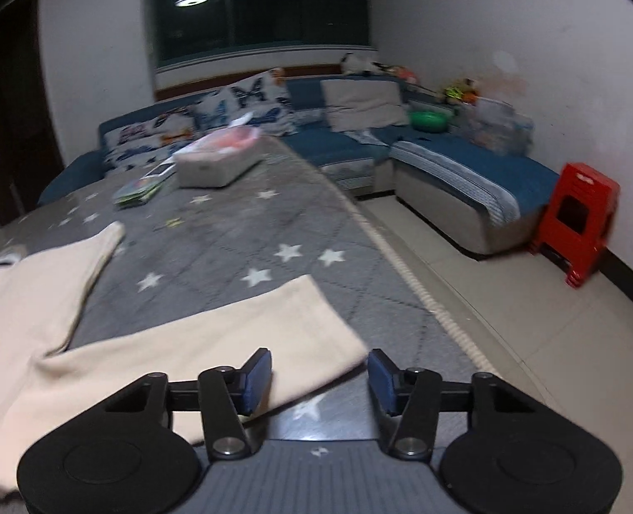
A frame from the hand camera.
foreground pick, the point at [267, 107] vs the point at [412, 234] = The point at [412, 234]
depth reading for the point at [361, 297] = 0.22 meters
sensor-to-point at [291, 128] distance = 1.86 meters
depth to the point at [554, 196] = 1.11 meters
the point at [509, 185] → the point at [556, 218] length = 0.32 meters
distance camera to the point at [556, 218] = 1.12 meters
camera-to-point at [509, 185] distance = 1.13 meters
